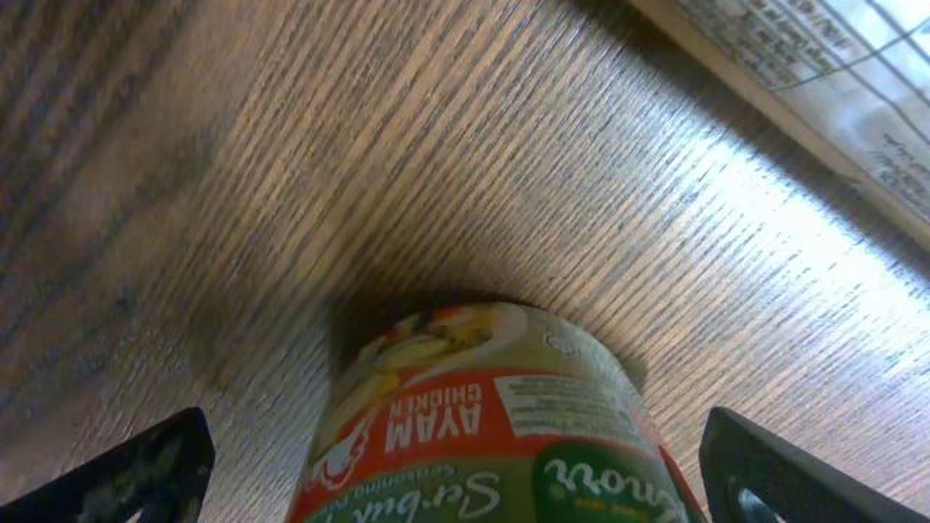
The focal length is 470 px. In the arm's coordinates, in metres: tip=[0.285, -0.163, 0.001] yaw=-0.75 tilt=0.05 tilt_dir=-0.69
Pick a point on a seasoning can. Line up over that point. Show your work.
Seasoning can: pixel (494, 423)
Where the gripper would land: (457, 393)
Gap right in the picture ≈ 0.004 m
Gap up in the picture ≈ 0.027 m (as if seen from straight overhead; perspective puts the point's pixel below the landing spot)
Picture right, in the arm's axes = (cos(yaw), sin(yaw)) = (cos(-0.75), sin(-0.75)) = (0.732, -0.682)
Picture up, in the arm's axes = (-sin(yaw), cos(yaw)) = (0.682, 0.732)
Move = gap right · picture right + gap up · picture up = 0.004 · (0.732, -0.682) + 0.027 · (0.682, 0.732) = (0.021, 0.017) m
Goal = tip + move = (0.285, -0.163) + (0.021, 0.017) = (0.306, -0.146) m
Distance to move = √(0.021² + 0.017²) = 0.027 m
Lined up already (within 0.02 m)? 0.027 ≥ 0.02, so no
